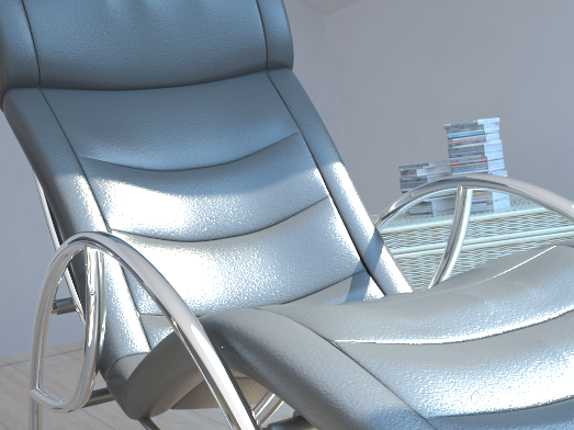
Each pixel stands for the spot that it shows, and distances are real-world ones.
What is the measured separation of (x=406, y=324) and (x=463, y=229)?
757 mm

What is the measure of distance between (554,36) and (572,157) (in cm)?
47

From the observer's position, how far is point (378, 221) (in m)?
2.26

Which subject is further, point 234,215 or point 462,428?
point 234,215

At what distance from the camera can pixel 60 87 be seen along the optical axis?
227 centimetres

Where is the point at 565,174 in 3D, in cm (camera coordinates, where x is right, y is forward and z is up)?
(110, 376, 16)

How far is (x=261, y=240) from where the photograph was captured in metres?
2.15

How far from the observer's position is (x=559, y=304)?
135 cm

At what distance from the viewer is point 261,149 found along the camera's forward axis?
2.31 metres

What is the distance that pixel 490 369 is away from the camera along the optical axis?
3.79 ft

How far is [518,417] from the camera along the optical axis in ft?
3.46

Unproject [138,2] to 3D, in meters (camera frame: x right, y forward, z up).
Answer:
(-0.35, 2.36, 0.50)

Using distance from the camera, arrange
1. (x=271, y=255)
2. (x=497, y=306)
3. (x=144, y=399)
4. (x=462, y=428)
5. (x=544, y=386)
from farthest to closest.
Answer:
(x=271, y=255)
(x=144, y=399)
(x=497, y=306)
(x=544, y=386)
(x=462, y=428)

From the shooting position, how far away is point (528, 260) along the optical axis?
1.55m

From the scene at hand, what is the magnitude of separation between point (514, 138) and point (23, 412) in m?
2.19

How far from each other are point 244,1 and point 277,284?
2.59 feet

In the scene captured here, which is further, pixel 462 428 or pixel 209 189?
pixel 209 189

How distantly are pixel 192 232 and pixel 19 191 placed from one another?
2680 millimetres

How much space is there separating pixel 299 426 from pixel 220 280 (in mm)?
917

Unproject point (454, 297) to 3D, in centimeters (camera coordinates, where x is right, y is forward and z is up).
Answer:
(24, 137, -12)

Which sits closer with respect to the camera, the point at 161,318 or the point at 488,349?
the point at 488,349

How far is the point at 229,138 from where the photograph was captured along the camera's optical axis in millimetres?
2305

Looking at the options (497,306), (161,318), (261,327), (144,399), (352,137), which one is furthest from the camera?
(352,137)
